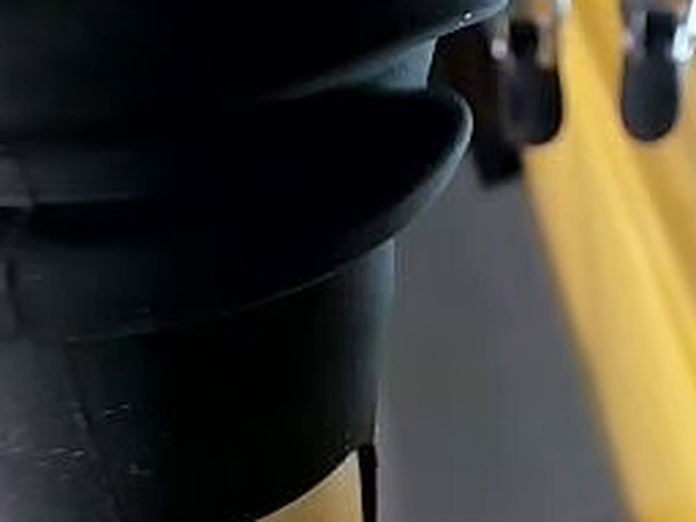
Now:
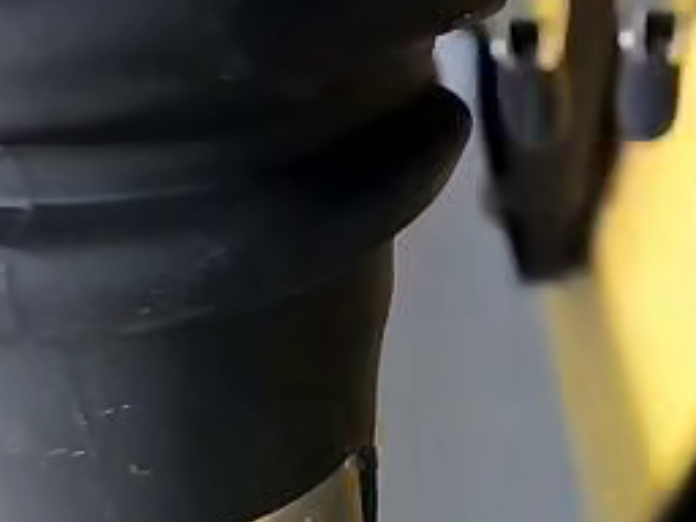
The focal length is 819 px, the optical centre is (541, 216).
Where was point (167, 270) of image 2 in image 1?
on the gripper
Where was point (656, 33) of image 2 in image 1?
on the gripper
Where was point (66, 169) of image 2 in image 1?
on the gripper
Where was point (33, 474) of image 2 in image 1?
on the gripper
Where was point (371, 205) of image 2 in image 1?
on the gripper
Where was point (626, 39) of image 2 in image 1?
on the gripper
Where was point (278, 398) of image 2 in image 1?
on the gripper
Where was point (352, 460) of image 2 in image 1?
on the gripper
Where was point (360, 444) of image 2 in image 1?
on the gripper
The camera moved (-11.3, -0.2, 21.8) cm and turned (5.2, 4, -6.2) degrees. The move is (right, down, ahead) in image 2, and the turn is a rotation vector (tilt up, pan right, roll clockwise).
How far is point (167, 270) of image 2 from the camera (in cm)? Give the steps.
Same point in image 1: it moves with the camera, so can't triangulate
Depth by eye ≈ 5.8 cm
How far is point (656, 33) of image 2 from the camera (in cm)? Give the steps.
Same point in image 1: it moves with the camera, so can't triangulate
Depth by eye ≈ 16.3 cm
